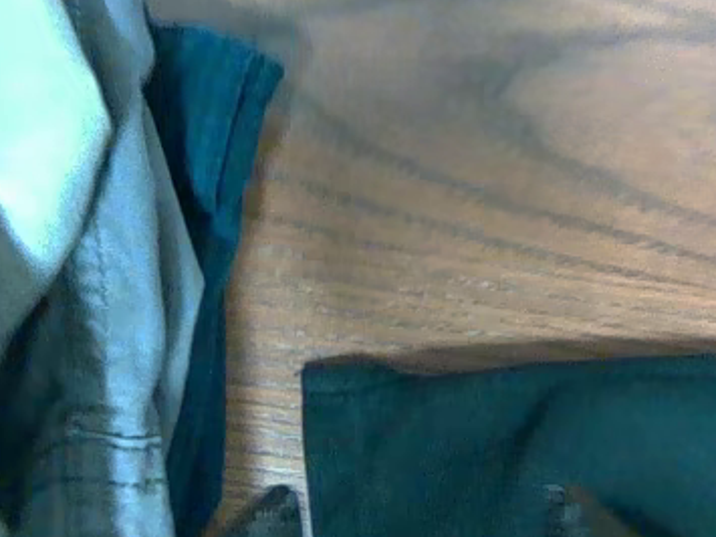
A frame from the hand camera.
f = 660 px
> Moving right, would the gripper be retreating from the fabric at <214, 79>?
Yep.
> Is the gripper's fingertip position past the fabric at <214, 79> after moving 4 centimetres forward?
Nope.
